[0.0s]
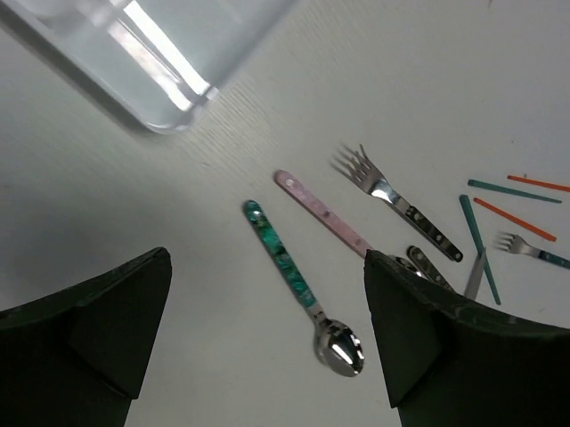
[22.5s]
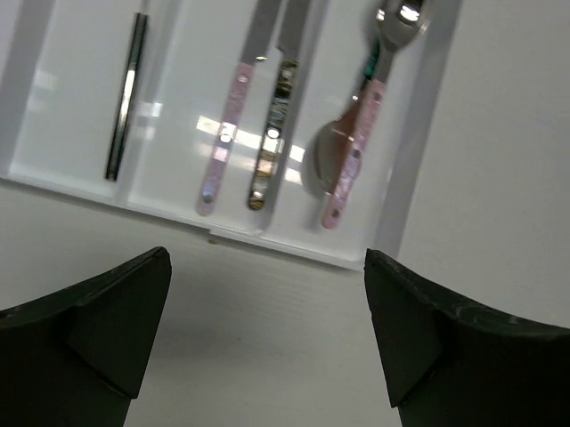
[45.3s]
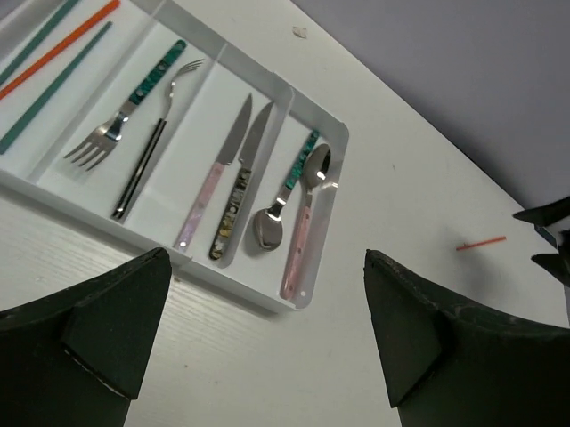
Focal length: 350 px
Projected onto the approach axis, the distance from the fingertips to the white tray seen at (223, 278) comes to 3 in.
